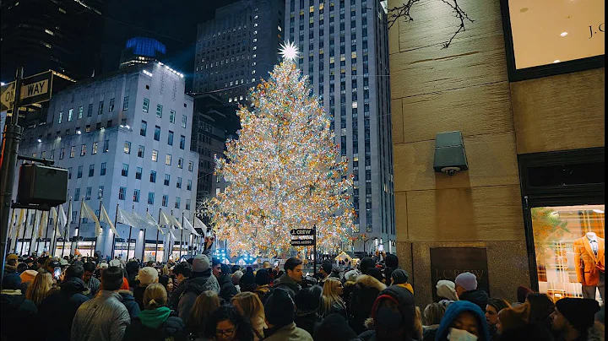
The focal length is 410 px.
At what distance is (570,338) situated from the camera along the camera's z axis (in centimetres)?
369

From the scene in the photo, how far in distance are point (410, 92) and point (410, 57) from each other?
0.84m

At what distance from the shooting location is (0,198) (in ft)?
14.0

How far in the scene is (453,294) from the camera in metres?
5.88

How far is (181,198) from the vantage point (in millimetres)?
62000

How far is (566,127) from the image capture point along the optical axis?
24.8 ft

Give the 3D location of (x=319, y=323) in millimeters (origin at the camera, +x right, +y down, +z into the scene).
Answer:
(158, 1549, 4137)

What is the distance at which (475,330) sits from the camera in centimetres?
339

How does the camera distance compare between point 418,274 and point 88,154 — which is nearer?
point 418,274

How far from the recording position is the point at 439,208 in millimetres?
8305

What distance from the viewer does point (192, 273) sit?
6.50 m

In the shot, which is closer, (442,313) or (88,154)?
(442,313)

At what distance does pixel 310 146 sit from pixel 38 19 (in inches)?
784

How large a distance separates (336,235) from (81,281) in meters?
23.3

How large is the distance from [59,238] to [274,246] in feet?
115

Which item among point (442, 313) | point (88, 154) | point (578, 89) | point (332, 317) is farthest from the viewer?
point (88, 154)

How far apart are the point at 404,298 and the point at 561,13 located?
25.1 ft

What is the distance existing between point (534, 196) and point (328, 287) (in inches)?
178

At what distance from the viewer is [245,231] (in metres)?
25.6

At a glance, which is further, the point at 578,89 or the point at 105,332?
the point at 578,89

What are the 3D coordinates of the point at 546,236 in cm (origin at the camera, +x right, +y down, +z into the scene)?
(468, 128, 788)

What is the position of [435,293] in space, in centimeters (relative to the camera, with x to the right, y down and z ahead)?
(255, 239, 795)

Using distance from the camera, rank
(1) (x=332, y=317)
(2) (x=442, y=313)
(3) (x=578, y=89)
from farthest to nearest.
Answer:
(3) (x=578, y=89) > (2) (x=442, y=313) > (1) (x=332, y=317)
